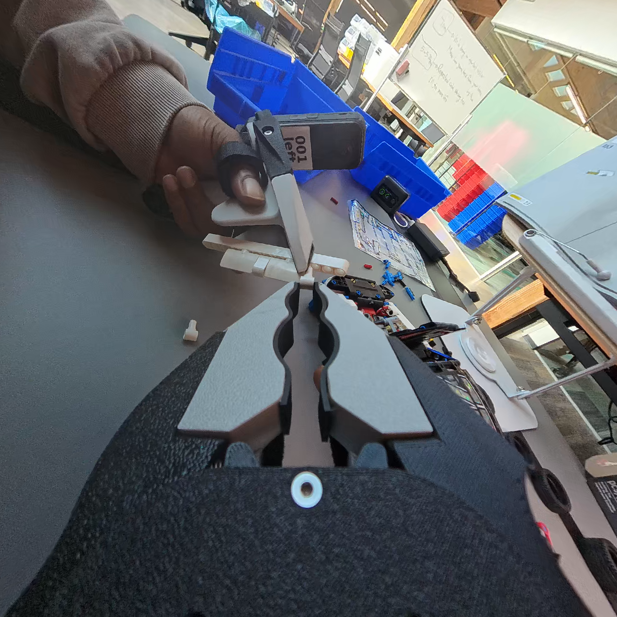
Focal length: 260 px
What distance is the beige sleeve at <100, 83> from the camera at?
0.180 metres

Find the distance between the small black assembly at <360, 289> and the camera.
0.283 metres

I need to know if the sticker sheet at <384, 240> is closer than 0.2 metres to the camera. (Y/N)
N

which of the point at <1, 433> and the whiteboard at <447, 63> does the camera see from farther away
The whiteboard at <447, 63>

